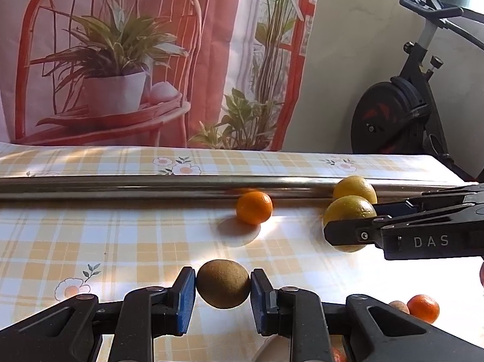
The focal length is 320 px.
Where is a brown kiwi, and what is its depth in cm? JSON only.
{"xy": [223, 284], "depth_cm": 14.2}
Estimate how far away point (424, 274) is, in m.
0.30
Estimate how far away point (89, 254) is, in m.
0.27
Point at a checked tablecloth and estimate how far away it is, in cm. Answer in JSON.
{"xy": [14, 252], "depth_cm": 25.4}
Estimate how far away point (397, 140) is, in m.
1.17
